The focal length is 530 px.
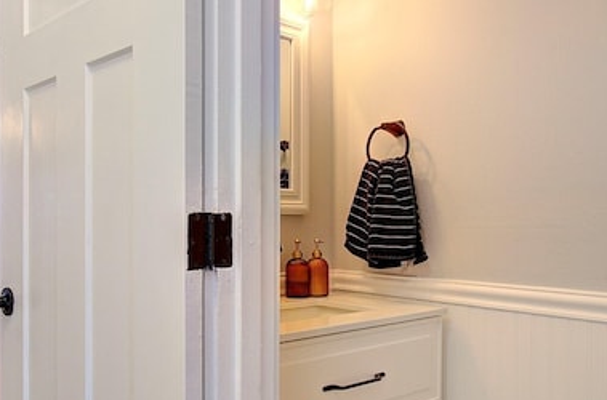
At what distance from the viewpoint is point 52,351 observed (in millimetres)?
997

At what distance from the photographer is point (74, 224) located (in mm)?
953

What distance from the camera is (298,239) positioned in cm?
192

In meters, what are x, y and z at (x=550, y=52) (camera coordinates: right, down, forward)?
(0.65, -0.39, 1.53)

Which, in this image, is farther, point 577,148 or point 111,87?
point 577,148

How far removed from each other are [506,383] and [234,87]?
1228 mm

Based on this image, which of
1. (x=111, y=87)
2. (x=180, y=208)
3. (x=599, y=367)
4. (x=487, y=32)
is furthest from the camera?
(x=487, y=32)

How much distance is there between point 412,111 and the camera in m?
1.81

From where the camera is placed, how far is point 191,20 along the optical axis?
0.76m

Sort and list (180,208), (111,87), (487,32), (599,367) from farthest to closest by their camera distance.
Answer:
(487,32) → (599,367) → (111,87) → (180,208)

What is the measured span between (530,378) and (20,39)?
1558mm

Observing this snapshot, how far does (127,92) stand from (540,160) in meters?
1.15

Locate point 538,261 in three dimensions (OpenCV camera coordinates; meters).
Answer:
(0.63, 0.17, 1.52)

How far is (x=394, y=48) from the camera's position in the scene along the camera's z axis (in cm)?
186

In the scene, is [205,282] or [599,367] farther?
[599,367]

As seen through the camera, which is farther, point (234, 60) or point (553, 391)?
point (553, 391)

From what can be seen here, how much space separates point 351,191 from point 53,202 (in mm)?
1166

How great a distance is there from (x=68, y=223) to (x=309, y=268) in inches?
39.0

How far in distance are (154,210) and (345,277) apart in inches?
50.5

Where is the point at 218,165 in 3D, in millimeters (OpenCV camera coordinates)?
(-126, -49, 775)

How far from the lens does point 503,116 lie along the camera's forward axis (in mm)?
1602

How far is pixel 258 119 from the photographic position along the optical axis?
0.83 metres

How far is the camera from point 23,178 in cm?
111
